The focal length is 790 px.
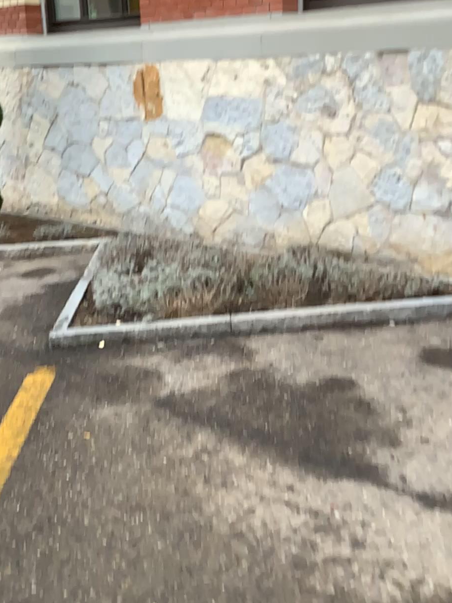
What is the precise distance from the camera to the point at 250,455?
9.95 feet

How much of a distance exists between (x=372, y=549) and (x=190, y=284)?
8.19 ft

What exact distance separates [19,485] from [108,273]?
2.07 metres

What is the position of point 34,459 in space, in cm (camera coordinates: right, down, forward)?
(-75, 61, 316)

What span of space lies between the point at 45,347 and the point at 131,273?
752 millimetres

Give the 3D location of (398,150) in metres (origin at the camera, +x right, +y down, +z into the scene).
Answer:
(1.09, -0.95, 4.91)

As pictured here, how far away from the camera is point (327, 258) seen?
15.7ft

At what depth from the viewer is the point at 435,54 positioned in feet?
15.1

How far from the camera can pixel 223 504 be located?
2.73 m

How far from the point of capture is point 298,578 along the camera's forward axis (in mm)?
2337

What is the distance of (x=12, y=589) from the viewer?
2.40m

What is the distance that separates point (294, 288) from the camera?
15.4 ft

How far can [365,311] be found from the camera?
4.46 metres

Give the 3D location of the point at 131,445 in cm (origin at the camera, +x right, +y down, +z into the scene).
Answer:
(-38, 56, 320)

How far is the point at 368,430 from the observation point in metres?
3.20
